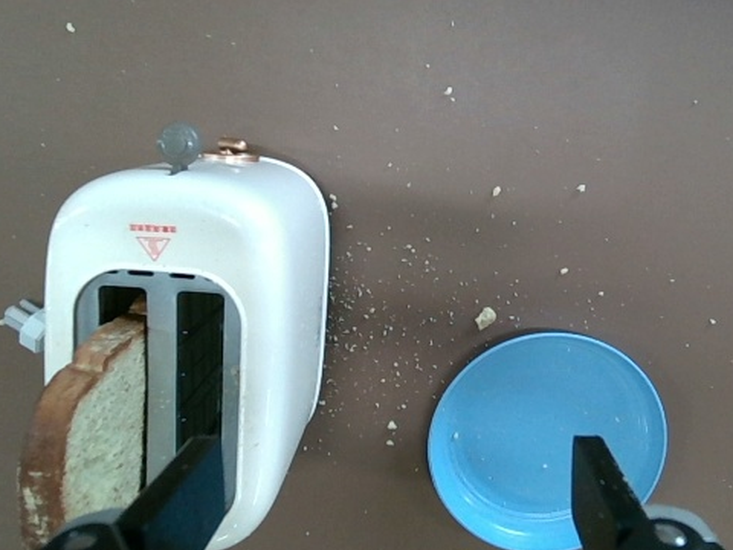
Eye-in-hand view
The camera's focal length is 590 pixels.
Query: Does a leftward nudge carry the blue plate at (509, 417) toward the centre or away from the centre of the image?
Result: Toward the centre
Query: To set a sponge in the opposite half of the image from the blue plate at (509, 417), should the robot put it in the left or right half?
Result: Left
